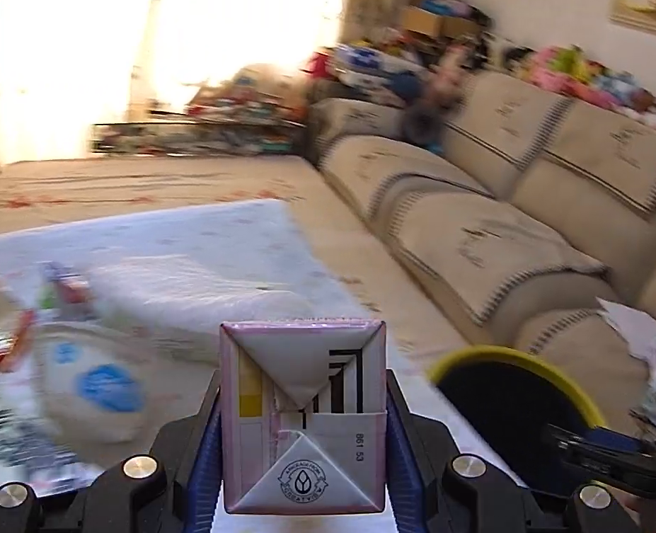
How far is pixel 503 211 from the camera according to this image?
146.4 centimetres

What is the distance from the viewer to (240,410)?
91 millimetres

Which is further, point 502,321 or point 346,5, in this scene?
point 346,5

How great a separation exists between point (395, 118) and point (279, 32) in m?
1.051

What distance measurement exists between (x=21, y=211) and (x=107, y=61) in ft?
4.157

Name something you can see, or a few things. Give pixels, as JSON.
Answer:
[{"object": "flat box", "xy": [8, 454]}, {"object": "white tub", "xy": [92, 391]}]

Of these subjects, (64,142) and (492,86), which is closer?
(492,86)

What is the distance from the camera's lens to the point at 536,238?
1.293 m

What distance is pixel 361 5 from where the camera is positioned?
2581mm

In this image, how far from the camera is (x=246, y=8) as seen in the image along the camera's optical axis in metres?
2.381

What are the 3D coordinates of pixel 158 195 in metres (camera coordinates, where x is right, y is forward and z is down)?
(-0.750, 1.827, -0.324)

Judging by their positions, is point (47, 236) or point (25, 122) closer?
point (47, 236)

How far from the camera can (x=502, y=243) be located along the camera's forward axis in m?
1.240

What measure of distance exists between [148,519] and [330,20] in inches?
120.13

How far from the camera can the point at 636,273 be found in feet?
4.001

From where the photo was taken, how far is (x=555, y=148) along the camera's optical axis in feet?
5.298

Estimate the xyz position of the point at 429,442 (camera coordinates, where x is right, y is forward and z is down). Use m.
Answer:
(0.022, 0.086, 0.037)

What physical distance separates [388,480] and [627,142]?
1.731m
